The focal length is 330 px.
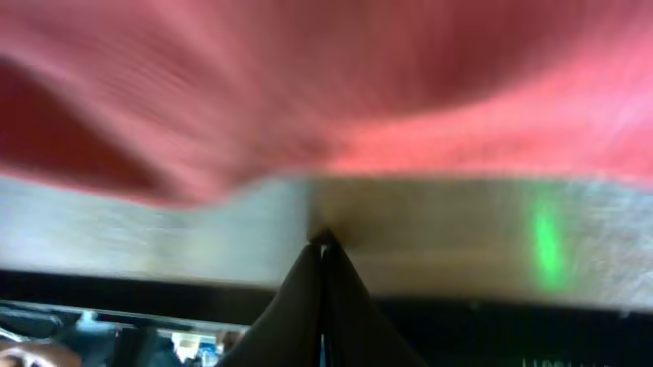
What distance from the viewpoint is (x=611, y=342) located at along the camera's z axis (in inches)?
5.08

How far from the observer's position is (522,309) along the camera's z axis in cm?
13.3

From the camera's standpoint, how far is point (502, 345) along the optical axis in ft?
0.456

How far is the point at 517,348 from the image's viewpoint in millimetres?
138

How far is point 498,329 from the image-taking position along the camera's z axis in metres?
0.138

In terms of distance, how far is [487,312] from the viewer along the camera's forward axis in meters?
0.136

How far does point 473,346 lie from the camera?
0.142 m

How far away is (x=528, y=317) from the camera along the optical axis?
133 millimetres
